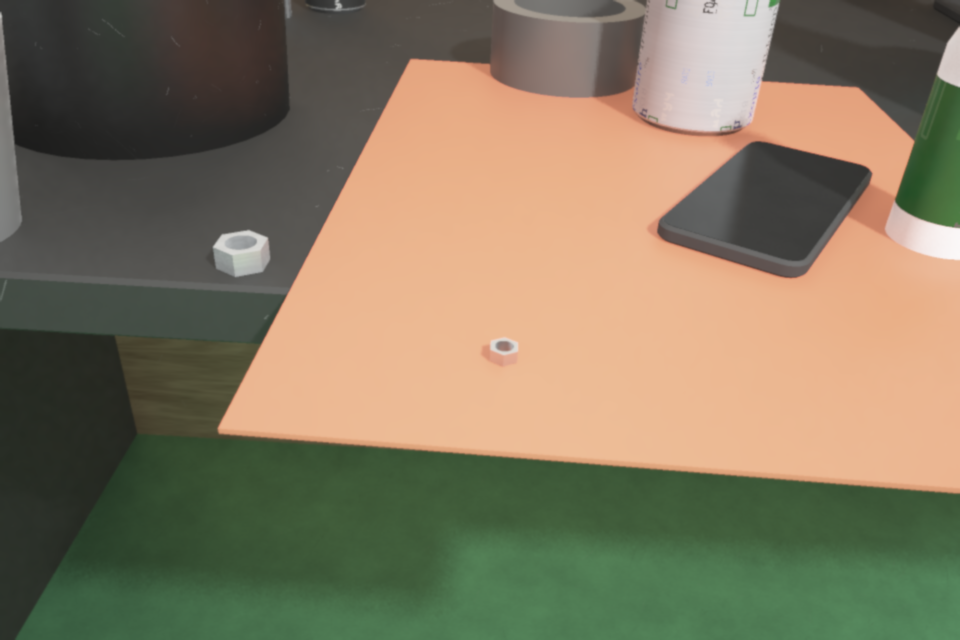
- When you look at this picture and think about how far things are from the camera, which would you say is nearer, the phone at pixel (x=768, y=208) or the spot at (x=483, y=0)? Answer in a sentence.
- The phone at pixel (x=768, y=208) is nearer.
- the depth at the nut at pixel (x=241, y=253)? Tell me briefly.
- Depth: 13.1 in.
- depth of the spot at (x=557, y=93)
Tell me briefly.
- Looks like 21.5 in.
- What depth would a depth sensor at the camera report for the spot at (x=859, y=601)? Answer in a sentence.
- I'd estimate 42.3 in.
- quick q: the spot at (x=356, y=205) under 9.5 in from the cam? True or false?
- false
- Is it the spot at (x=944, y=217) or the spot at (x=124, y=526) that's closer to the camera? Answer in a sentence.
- The spot at (x=944, y=217) is nearer the lens.
